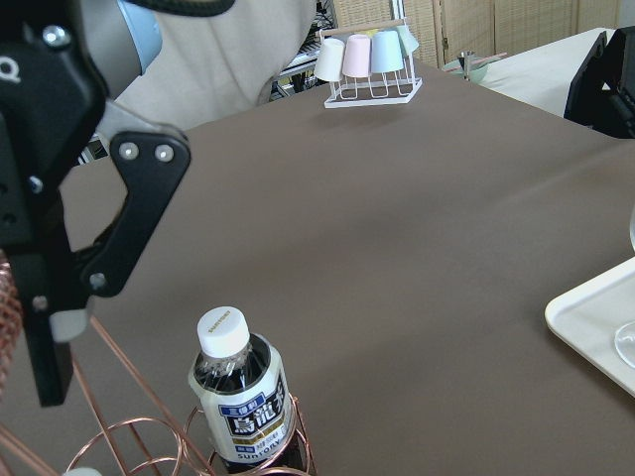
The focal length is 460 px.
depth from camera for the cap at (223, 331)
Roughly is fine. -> It's roughly 29 cm from the lens.
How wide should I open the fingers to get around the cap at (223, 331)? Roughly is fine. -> 3 cm wide.
